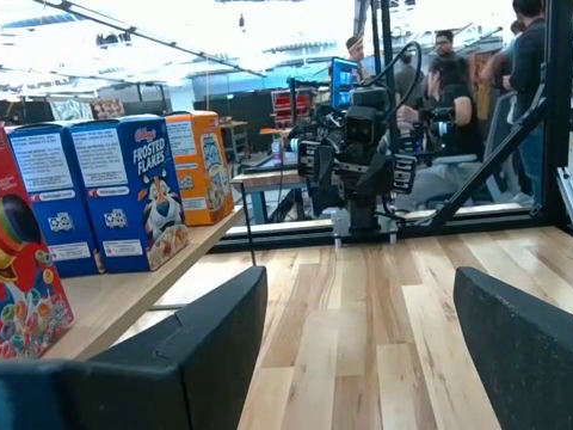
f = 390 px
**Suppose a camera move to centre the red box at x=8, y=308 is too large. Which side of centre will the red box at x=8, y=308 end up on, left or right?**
right

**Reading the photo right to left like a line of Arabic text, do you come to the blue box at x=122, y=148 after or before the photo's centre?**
after

